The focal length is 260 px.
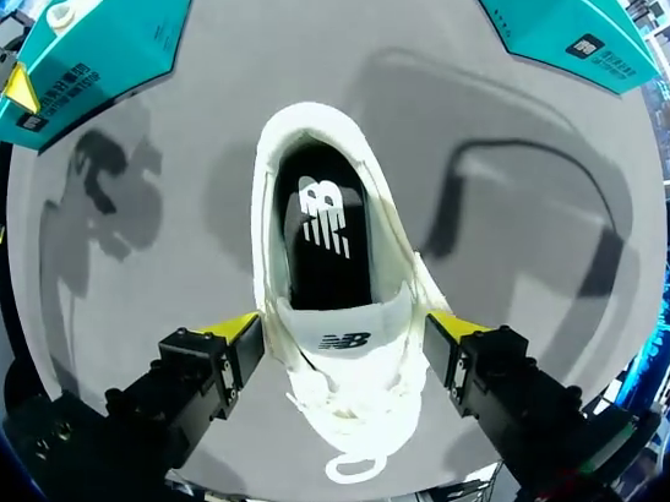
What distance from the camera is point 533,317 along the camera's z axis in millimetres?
227

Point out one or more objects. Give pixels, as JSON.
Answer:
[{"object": "white tongue", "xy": [344, 339]}]

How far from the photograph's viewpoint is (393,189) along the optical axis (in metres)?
0.215

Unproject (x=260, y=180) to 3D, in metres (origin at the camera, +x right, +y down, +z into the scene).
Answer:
(-0.039, -0.035, 0.126)

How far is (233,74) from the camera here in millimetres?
203

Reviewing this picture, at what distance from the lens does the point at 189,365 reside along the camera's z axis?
2.61 inches

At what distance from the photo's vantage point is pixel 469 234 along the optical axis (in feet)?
0.717

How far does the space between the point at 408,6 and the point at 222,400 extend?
0.376 meters

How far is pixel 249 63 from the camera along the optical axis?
0.661ft

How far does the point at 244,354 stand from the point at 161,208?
7.93 inches

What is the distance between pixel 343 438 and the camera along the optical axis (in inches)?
6.88

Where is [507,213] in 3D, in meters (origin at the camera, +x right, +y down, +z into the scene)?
(0.173, -0.033, 0.217)

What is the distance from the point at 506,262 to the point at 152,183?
0.370 m

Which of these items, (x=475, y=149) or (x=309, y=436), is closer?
(x=475, y=149)

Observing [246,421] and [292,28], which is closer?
[292,28]

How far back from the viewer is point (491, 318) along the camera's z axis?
0.743ft

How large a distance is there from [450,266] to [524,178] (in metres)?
0.130
